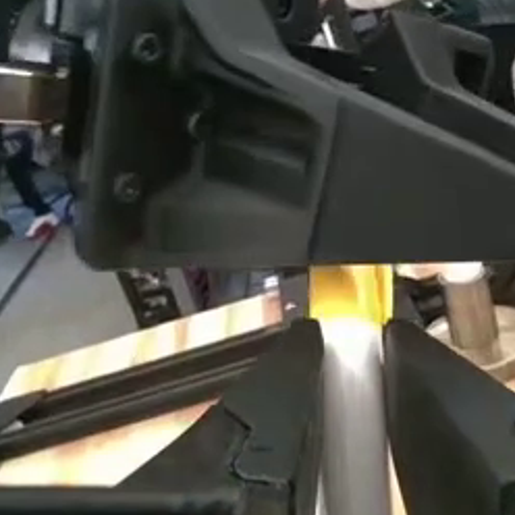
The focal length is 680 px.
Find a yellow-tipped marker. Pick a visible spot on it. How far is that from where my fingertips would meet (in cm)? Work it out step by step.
Where the fingertips would meet: pixel (357, 354), depth ≈ 11.0 cm
Yellow-tipped marker: pixel (349, 297), depth ≈ 10.6 cm
Forward = object depth - fingertip depth = 10.6 - 11.0 = -0.4 cm
Right of the fingertips ≈ -0.1 cm
Down from the fingertips ≈ -0.9 cm
Straight-line distance = √(forward² + right² + down²) = √((-0.4)² + (-0.1)² + (-0.9)²) = 1.0 cm
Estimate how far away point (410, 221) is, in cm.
11.0
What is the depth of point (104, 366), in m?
0.75
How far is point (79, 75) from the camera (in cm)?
12.3
